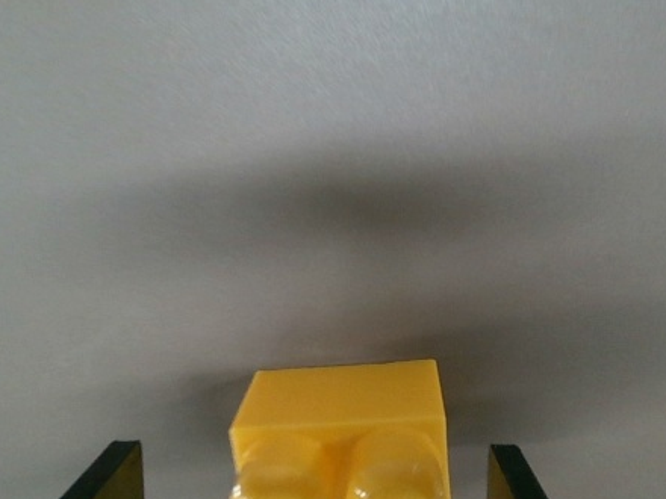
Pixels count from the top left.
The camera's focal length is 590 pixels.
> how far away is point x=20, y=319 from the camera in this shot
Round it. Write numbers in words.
Twenty-one centimetres.
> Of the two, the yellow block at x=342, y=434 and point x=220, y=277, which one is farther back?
Point x=220, y=277.
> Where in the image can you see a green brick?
Not in the image.
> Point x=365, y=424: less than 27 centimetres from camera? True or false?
True.
